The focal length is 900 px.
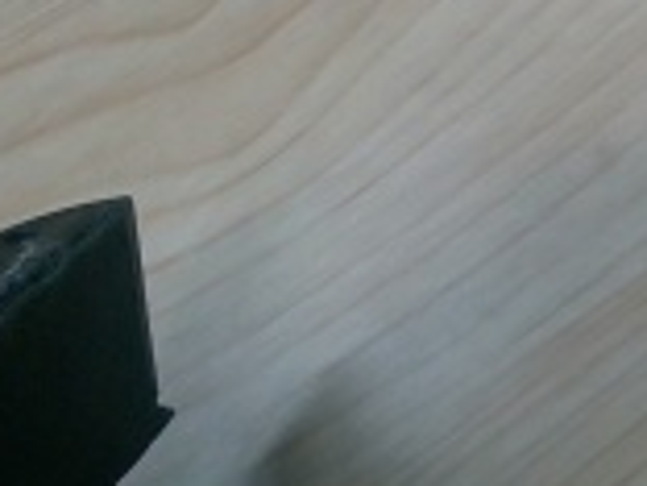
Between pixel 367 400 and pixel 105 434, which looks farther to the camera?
pixel 367 400

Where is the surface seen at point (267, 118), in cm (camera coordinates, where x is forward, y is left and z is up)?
(13.1, 0.7, 1.8)

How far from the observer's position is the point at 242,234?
12.5 cm

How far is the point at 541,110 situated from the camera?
118 millimetres

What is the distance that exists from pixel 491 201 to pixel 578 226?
0.039 ft

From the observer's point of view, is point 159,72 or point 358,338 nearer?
point 358,338

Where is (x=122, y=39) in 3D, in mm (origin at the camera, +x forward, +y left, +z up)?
(146, 30, 31)

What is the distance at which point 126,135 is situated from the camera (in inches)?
5.45

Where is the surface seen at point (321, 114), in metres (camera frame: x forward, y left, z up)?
(0.129, 0.000, 0.018)

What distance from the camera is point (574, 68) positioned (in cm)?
11.8

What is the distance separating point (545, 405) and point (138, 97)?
0.076 metres

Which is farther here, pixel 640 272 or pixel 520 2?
pixel 520 2

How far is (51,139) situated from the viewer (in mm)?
143

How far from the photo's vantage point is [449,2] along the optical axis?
0.129 meters

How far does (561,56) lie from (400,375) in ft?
0.159

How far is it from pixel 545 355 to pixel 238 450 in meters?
0.039

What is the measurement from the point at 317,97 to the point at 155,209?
0.027m

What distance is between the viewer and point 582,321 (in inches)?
4.14

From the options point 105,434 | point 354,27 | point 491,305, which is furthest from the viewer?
point 354,27

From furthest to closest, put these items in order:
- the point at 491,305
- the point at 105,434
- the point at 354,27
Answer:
the point at 354,27, the point at 491,305, the point at 105,434

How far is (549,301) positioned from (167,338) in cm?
5.0

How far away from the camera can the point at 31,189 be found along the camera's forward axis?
14.0 centimetres

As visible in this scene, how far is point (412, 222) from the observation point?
0.118 m
